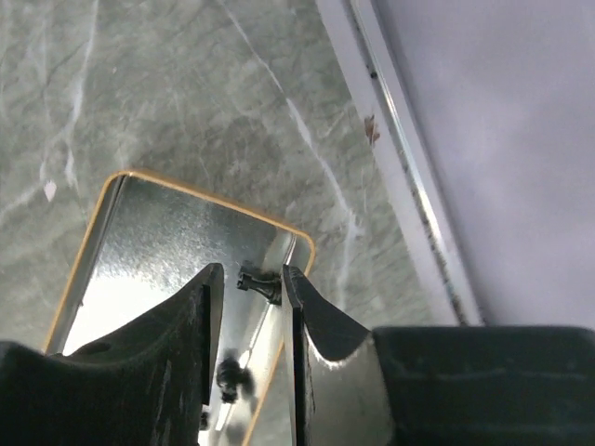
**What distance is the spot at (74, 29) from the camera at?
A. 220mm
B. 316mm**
A

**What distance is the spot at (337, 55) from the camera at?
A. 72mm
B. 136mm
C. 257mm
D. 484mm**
C

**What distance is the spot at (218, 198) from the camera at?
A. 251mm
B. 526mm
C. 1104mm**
A

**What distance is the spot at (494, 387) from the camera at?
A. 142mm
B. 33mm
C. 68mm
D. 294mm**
B

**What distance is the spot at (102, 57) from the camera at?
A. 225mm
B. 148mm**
A

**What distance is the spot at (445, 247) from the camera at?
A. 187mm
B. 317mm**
B

